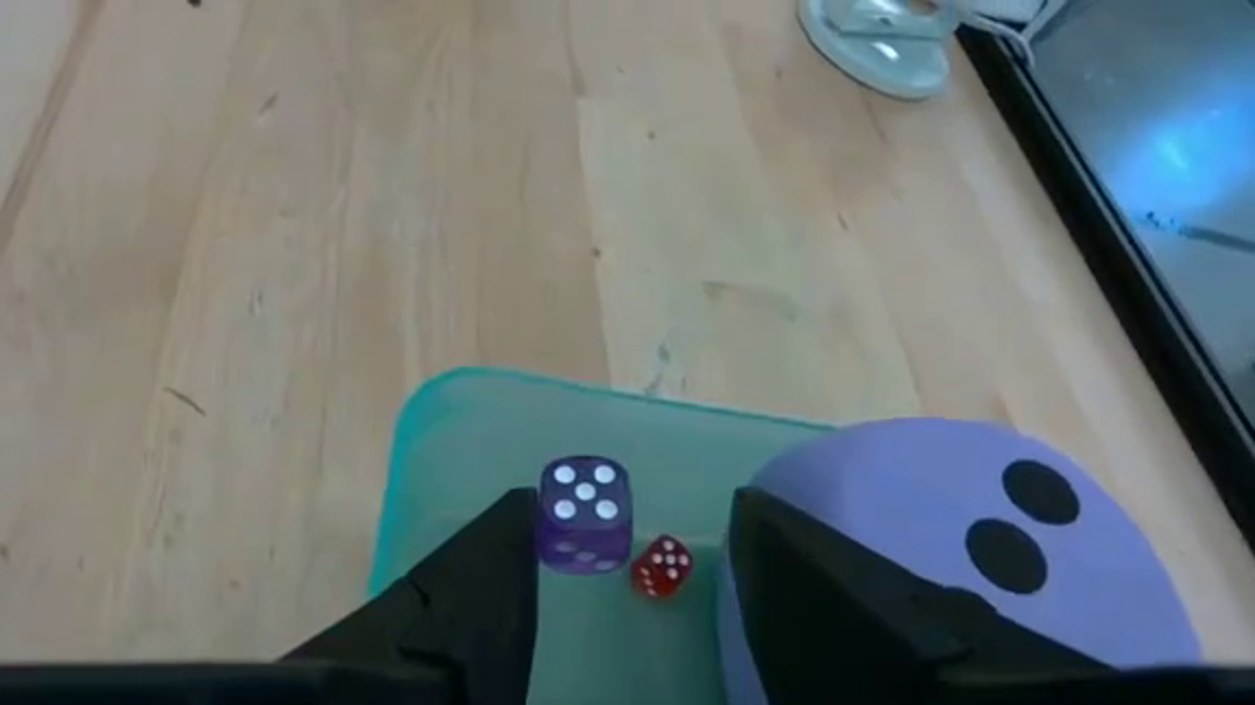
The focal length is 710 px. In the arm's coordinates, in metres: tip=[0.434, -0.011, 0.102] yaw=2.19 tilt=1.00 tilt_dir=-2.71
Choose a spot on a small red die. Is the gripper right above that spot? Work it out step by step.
Small red die: pixel (660, 566)
Where the gripper would land: (632, 512)
Error right in the image ~ 0.041 m
Error up in the image ~ 0.026 m (as if seen from straight overhead; perspective puts the point's pixel below the landing spot)
Image right, in the arm's axes = (cos(yaw), sin(yaw)) = (cos(2.19), sin(2.19)) = (-0.580, 0.814)
Image up, in the arm's axes = (-sin(yaw), cos(yaw)) = (-0.814, -0.580)
Move = error right * image right + error up * image up = 0.041 * (-0.580, 0.814) + 0.026 * (-0.814, -0.580) = (-0.045, 0.018) m
Target = tip + move = (0.434, -0.011) + (-0.045, 0.018) = (0.389, 0.007) m
Length of the move = sqrt((-0.045)**2 + 0.018**2) = 0.048 m
Lined up (within 0.02 m)? 0.048 >= 0.02, so no
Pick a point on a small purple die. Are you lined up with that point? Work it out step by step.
Small purple die: pixel (583, 514)
Where the gripper would land: (632, 512)
Error right in the image ~ -0.009 m
Error up in the image ~ -0.004 m
Image right, in the arm's axes = (cos(yaw), sin(yaw)) = (cos(2.19), sin(2.19)) = (-0.580, 0.814)
Image up, in the arm's axes = (-sin(yaw), cos(yaw)) = (-0.814, -0.580)
Move = error right * image right + error up * image up = -0.009 * (-0.580, 0.814) + (-0.004) * (-0.814, -0.580) = (0.008, -0.005) m
Target = tip + move = (0.434, -0.011) + (0.008, -0.005) = (0.442, -0.016) m
Length of the move = sqrt(0.008**2 + (-0.005)**2) = 0.009 m
Lined up (within 0.02 m)? 0.009 < 0.02, so yes
